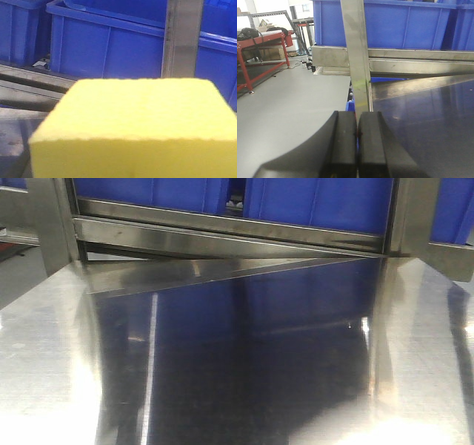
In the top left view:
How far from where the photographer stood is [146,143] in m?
0.072

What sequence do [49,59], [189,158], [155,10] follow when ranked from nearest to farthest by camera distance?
1. [189,158]
2. [49,59]
3. [155,10]

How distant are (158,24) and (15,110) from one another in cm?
35.5

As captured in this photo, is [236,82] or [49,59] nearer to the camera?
[236,82]

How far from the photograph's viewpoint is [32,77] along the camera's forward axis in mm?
685

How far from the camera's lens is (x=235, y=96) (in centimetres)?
66.7

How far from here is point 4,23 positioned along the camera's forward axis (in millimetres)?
678

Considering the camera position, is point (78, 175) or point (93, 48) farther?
point (93, 48)

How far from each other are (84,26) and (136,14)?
0.270 meters

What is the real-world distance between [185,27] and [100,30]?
180 millimetres

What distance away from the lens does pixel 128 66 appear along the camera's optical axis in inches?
26.18

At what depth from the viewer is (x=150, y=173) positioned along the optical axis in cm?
7.5

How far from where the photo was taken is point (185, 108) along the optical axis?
0.084 meters

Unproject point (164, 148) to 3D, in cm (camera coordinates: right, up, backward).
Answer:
(1.1, -1.4, -7.2)

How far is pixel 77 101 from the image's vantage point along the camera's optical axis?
91 millimetres

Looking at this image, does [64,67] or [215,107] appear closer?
[215,107]

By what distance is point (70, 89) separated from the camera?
0.332ft

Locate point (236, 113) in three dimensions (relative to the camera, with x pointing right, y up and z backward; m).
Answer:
(0.262, -0.054, -0.676)

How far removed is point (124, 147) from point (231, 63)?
60.3 cm

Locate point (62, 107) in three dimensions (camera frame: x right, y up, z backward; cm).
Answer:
(-1.6, -0.5, -8.9)

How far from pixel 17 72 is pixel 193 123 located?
657 millimetres

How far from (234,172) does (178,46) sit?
1.659 feet

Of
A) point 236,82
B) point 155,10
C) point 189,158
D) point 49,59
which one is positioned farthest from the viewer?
point 155,10
